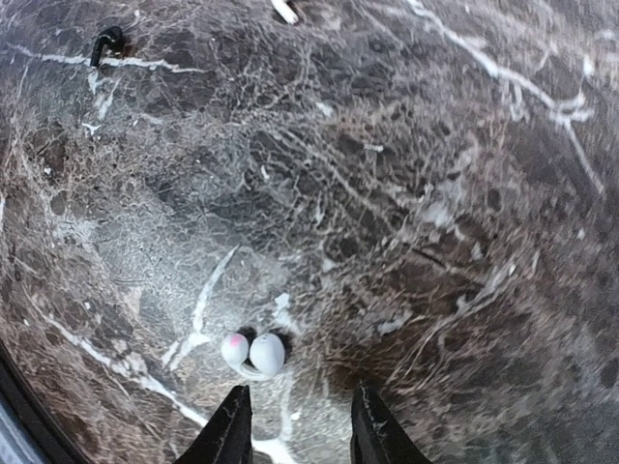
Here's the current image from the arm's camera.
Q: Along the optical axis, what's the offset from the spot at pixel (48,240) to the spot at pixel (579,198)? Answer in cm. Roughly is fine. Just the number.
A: -5
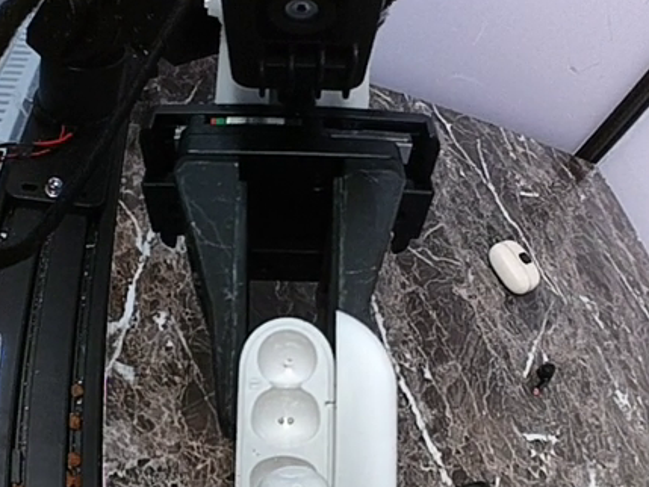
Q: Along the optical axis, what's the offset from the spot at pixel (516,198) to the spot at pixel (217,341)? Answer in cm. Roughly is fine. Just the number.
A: -44
